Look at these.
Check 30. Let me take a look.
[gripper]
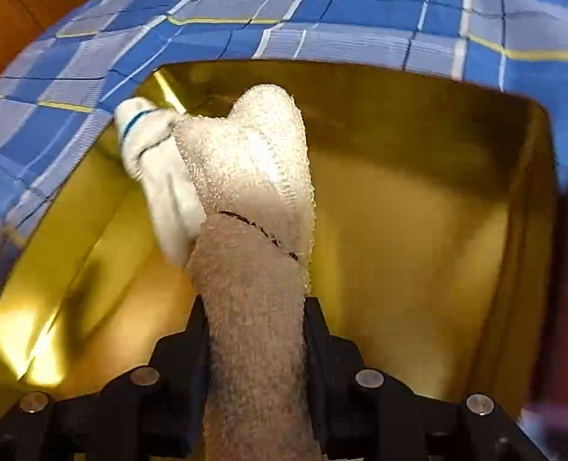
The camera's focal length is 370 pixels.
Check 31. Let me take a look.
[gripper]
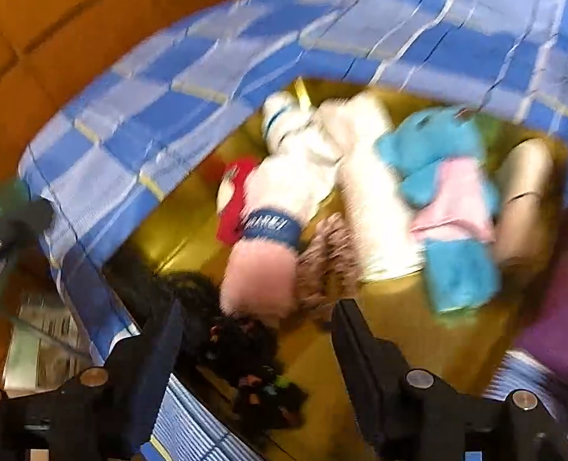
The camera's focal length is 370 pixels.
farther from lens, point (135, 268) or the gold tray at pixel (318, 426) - point (135, 268)
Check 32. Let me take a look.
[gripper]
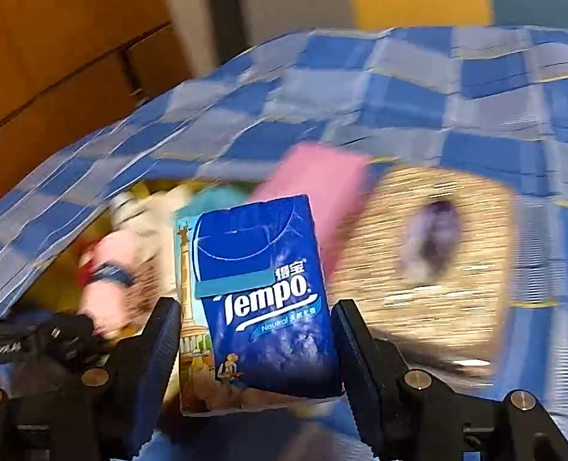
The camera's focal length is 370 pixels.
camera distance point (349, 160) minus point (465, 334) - 9 centimetres
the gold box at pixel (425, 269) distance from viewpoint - 21 centimetres
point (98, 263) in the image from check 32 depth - 39 centimetres
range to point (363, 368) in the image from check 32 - 9 centimetres
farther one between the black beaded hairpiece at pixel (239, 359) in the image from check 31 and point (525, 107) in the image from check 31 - point (525, 107) in the image from check 31
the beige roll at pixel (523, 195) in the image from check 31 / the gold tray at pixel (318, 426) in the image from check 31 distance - 20 centimetres
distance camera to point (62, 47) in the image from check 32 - 98 centimetres
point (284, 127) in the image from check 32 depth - 63 centimetres
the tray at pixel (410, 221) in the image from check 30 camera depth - 20 centimetres
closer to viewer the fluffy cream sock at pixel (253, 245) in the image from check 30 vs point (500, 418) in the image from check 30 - point (500, 418) in the image from check 30
